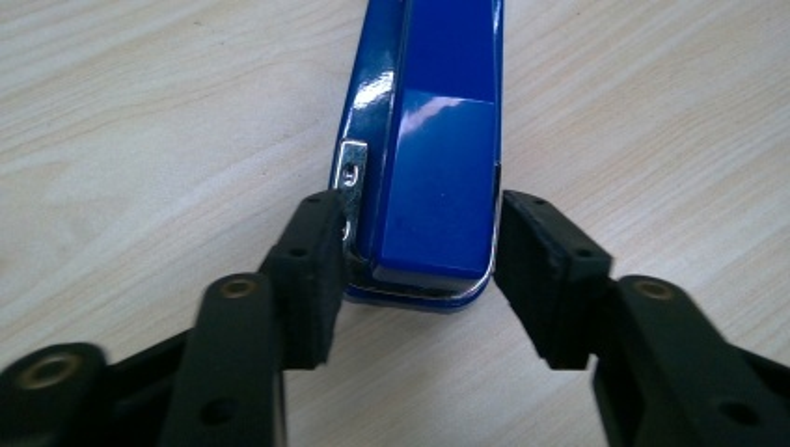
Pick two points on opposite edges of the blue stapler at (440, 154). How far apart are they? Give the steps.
Physical span ≈ 4.5 cm
Opposite edges: (336, 153), (498, 155)
Span in pixels = √((498 − 336)² + (155 − 153)²) = 162 px
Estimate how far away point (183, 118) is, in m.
0.145
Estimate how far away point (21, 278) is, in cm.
13.1
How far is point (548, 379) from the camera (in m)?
0.140
